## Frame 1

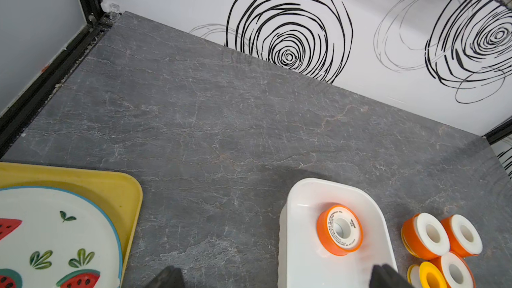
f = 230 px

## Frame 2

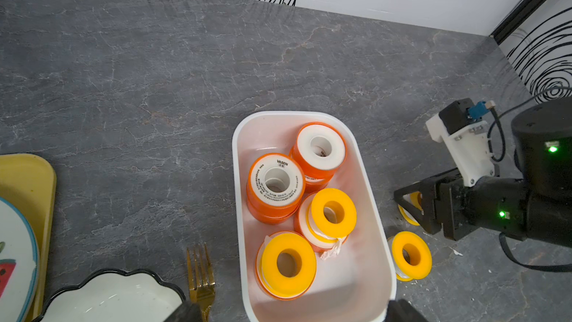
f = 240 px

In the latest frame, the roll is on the right.
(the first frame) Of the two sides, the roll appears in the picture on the right.
